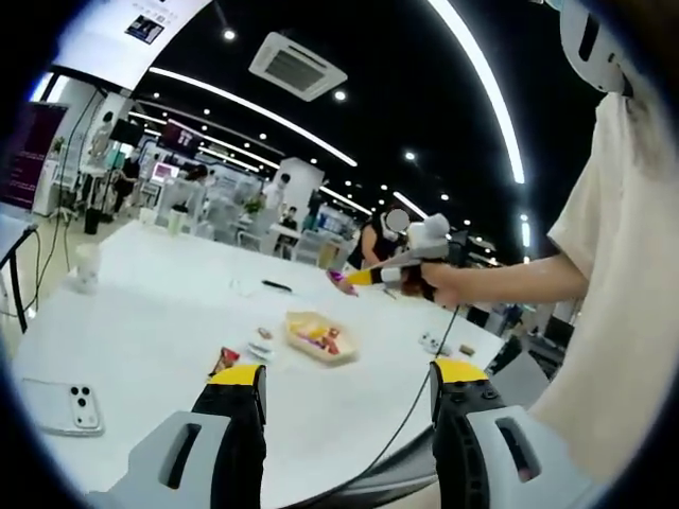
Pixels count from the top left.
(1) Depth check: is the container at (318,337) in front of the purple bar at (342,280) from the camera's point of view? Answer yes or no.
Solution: no
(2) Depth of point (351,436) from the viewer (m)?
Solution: Point (351,436) sits about 0.272 meters away.
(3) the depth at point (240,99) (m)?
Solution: Somewhere near 2.753 meters.
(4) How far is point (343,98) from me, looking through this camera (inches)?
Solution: Roughly 91.0 inches from the viewpoint.
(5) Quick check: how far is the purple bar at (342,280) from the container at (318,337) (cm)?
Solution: ~22.6 centimeters
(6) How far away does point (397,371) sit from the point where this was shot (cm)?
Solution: It's 53.6 centimeters away.
